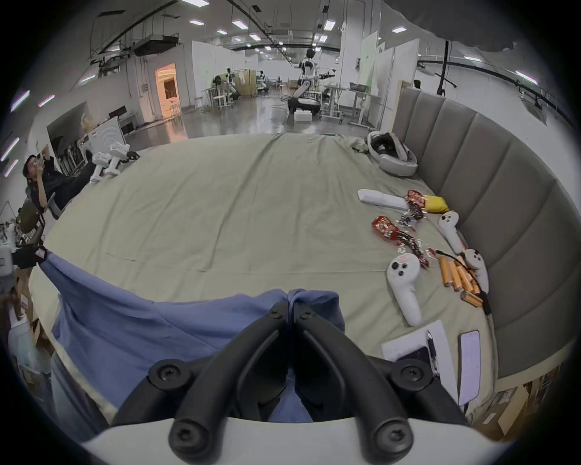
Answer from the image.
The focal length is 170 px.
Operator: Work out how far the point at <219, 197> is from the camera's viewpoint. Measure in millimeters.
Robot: 421 mm
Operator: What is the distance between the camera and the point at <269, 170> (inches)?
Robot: 20.2 in
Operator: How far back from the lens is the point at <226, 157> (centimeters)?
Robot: 58.6 cm
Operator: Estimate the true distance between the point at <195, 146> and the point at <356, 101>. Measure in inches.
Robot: 169.0 in
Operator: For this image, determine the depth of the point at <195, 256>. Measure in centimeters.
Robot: 30.3 cm
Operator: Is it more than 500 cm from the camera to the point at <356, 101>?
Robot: Nope
